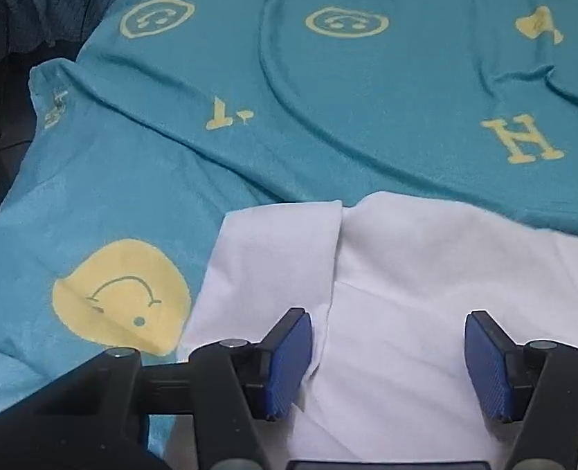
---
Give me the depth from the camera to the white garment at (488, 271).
Somewhere near 19.0 cm.
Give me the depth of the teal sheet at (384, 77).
Around 36.8 cm.
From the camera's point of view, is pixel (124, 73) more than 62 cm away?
No.
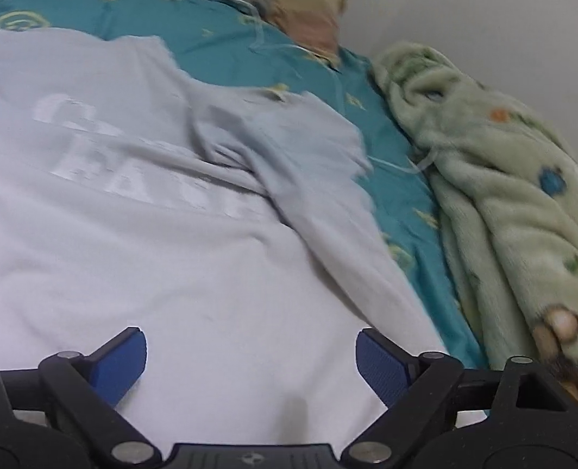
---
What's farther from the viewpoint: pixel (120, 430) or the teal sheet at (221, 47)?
The teal sheet at (221, 47) is deeper.
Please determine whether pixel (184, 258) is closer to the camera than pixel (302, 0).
Yes.
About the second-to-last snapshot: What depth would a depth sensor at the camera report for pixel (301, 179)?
Close to 28.7 cm.
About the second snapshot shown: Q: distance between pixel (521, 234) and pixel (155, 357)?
Best guess: 45.1 cm.
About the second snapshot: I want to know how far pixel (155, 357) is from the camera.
The camera is 18.1 cm from pixel (155, 357).
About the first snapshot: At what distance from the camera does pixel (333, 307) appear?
It's about 17.4 cm away.
